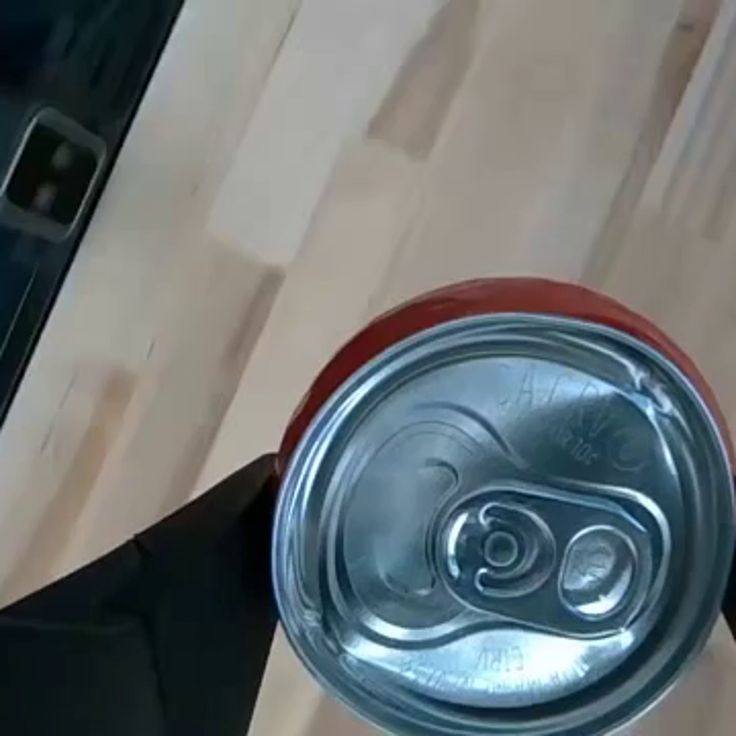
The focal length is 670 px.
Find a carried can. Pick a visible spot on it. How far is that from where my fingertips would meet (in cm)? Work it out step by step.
Where the fingertips would meet: pixel (508, 481), depth: about 10.9 cm
Carried can: pixel (503, 518), depth: about 8.4 cm
Forward = object depth - fingertip depth = 8.4 - 10.9 = -2.5 cm
Right of the fingertips: about -0.3 cm
Down from the fingertips: about 0.1 cm
Straight-line distance = sqrt(forward^2 + right^2 + down^2) = sqrt((-2.5)^2 + (-0.3)^2 + 0.1^2) = 2.5 cm
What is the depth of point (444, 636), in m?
0.084
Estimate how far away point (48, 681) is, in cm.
4.7
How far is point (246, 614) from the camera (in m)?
0.083
